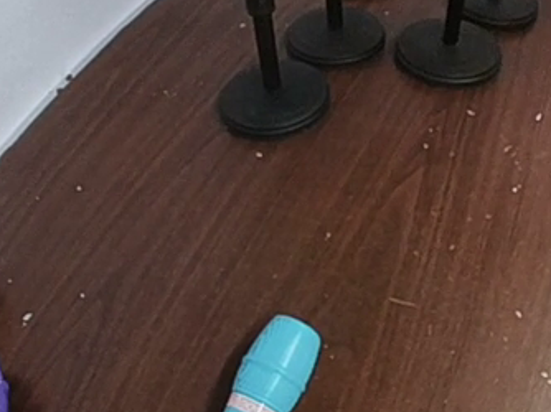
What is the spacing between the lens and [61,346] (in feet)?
1.37

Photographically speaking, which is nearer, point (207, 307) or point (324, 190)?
point (207, 307)

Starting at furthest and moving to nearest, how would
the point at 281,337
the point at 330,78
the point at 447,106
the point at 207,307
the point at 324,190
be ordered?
1. the point at 330,78
2. the point at 447,106
3. the point at 324,190
4. the point at 207,307
5. the point at 281,337

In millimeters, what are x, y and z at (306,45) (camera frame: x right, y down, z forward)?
(30, -174, 586)

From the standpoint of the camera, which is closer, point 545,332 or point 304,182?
point 545,332

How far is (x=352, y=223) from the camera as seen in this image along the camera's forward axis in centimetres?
44.8

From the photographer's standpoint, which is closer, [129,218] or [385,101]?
[129,218]

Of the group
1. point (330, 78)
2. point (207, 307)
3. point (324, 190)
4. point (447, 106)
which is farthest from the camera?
point (330, 78)

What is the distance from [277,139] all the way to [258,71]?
0.298 ft

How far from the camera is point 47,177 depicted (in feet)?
1.78

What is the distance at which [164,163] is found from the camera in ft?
1.72

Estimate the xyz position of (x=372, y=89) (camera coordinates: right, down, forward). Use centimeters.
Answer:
(9.5, -11.9, 55.0)

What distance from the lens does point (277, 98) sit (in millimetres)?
533

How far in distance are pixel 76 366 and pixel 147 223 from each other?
139 millimetres

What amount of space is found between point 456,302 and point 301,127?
0.725 feet

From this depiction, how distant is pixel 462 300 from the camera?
390 mm

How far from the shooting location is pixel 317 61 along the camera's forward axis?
576mm

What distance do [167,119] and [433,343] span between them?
1.144 feet

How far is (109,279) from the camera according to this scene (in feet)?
1.48

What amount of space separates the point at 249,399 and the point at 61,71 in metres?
0.52

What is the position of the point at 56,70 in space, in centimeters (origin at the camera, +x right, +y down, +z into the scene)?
(-27.7, -17.5, 65.8)

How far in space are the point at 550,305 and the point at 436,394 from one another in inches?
4.54

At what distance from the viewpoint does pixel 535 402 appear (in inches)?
13.06
